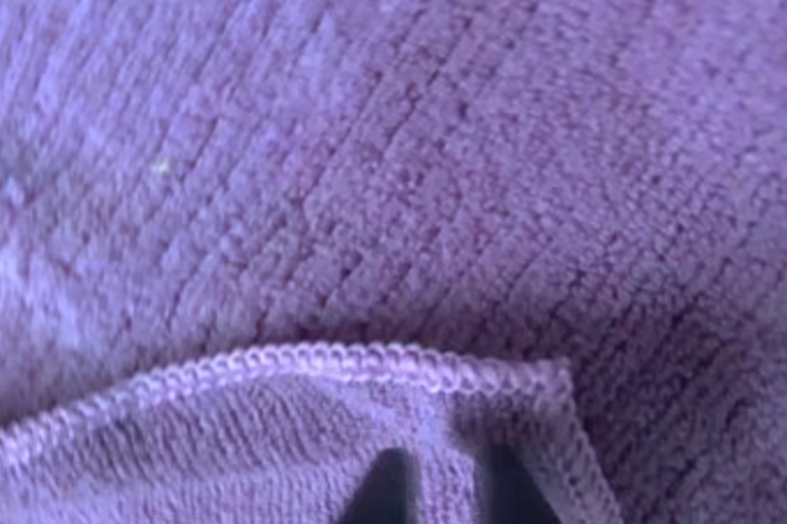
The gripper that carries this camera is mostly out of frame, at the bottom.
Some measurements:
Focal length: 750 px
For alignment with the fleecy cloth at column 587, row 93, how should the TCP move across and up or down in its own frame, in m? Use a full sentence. To center the fleecy cloth at column 587, row 93 on the tool axis, the gripper moves 0.023m to the right and 0.042m up.
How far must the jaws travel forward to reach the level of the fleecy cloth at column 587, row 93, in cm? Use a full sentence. The approach depth from the fingertips to the fleecy cloth at column 587, row 93 is about 4.3cm.
